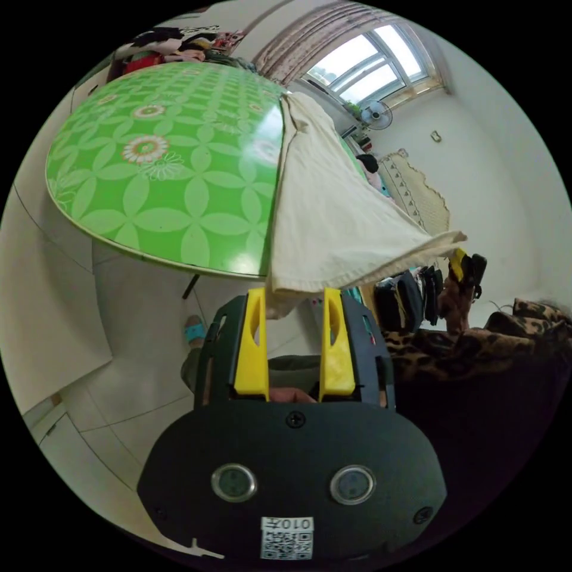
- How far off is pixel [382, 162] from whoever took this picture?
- 2339mm.
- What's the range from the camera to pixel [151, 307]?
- 951mm.
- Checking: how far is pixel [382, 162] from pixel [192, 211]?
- 3751mm.
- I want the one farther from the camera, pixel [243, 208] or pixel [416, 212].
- Pixel [416, 212].
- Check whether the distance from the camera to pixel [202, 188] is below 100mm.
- No.
